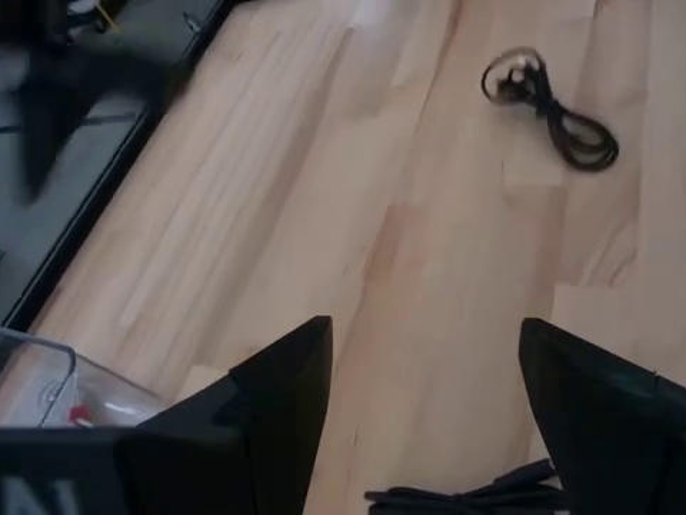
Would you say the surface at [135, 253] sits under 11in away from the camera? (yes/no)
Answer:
No
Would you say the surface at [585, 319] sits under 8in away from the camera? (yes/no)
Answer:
No
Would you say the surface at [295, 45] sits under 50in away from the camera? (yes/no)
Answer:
Yes
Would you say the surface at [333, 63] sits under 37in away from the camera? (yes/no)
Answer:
Yes
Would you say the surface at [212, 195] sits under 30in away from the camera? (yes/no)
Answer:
Yes
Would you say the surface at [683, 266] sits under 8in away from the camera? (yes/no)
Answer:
No
